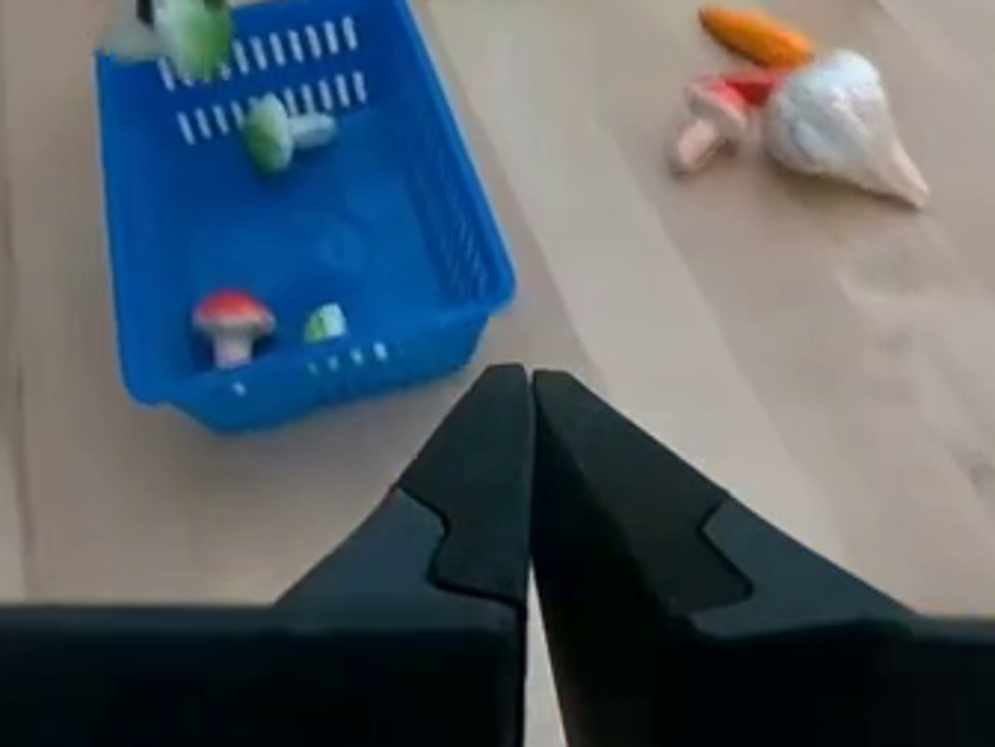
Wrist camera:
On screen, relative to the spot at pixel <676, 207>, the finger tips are lower.
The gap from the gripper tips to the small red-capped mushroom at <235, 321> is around 21.6 centimeters.
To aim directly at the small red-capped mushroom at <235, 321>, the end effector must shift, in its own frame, down.
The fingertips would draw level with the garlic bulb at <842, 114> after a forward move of 23.4 centimeters.
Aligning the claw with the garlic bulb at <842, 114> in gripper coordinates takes 12.7 centimeters right and 2.0 centimeters down.
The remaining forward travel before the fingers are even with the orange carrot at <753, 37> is 30.8 centimeters.
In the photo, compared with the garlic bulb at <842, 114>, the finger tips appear lower.
